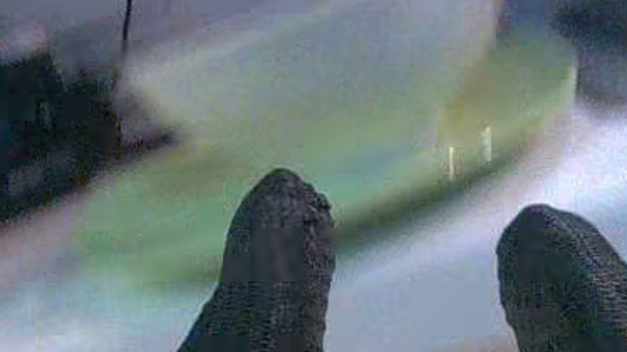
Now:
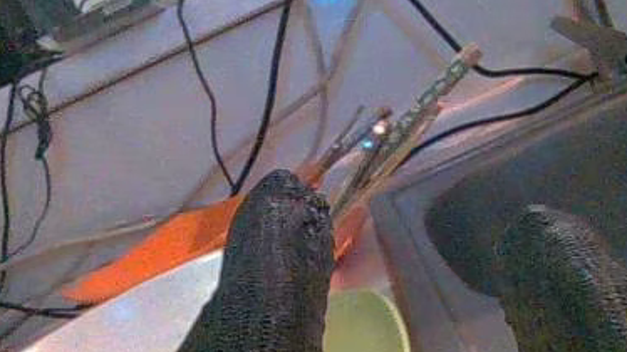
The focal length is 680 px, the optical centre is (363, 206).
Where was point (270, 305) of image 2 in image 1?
on the gripper
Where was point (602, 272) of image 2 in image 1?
on the gripper
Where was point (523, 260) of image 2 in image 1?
on the gripper
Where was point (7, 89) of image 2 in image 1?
out of view
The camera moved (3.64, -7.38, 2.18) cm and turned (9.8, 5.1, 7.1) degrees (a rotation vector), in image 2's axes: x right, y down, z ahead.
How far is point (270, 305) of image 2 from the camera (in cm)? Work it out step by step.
In image 1: it moves with the camera, so can't triangulate
Depth by eye ≈ 7.3 cm
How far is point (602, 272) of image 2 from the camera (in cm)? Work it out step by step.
In image 1: it moves with the camera, so can't triangulate
Depth by eye ≈ 7.7 cm
